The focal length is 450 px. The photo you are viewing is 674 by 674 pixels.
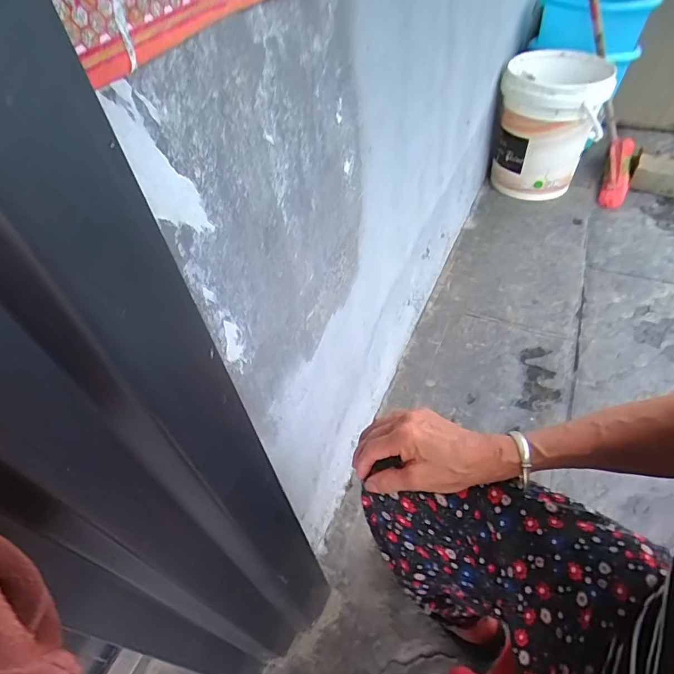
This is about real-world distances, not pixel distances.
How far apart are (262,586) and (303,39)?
22.84 inches

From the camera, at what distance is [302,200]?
17.51 inches

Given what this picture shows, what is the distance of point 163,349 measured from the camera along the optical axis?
0.852 feet

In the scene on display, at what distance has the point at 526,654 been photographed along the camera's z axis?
400 mm

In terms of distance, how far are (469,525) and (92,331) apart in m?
0.362

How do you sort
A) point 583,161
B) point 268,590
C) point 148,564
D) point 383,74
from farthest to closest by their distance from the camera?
point 583,161
point 383,74
point 268,590
point 148,564

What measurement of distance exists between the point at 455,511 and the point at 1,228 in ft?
1.321

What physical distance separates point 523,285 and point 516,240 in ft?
0.667

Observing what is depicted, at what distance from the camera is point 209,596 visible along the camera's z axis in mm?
439

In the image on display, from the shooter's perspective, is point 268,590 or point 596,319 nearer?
point 268,590

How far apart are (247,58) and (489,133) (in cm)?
118.2

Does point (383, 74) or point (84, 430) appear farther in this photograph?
point (383, 74)

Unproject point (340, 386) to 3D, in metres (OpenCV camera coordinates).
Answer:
(0.005, 0.078, 0.707)

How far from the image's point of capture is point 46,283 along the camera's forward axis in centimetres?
19.0

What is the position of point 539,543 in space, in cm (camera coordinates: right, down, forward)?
(18.4, 18.8, 40.5)

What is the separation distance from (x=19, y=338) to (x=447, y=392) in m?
0.896

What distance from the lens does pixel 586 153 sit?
4.556 feet

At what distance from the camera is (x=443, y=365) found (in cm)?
105.0

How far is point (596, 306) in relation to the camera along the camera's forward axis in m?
1.145

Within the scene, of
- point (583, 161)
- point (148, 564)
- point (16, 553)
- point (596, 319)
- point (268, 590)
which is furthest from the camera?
point (583, 161)

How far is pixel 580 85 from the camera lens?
1.183 metres

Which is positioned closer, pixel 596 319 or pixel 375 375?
pixel 375 375

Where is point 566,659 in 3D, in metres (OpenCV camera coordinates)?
(0.200, 0.281, 0.388)
